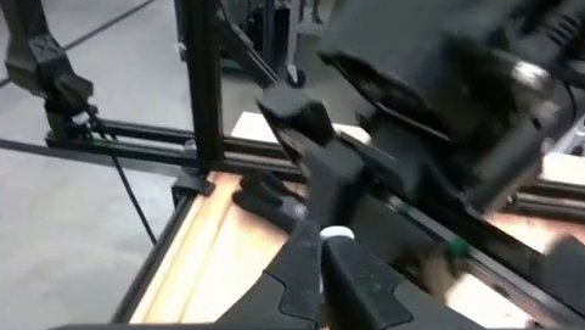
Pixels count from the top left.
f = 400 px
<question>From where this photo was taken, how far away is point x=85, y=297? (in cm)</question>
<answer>124.9 cm</answer>
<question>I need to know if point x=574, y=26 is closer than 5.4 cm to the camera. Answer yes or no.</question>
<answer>no</answer>
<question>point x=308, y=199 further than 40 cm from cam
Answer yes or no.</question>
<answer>no</answer>
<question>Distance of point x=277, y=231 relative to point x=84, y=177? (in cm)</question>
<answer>152.1 cm</answer>
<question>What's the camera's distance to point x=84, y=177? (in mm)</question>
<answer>1731 mm</answer>
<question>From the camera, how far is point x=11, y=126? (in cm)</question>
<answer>203.3 cm</answer>
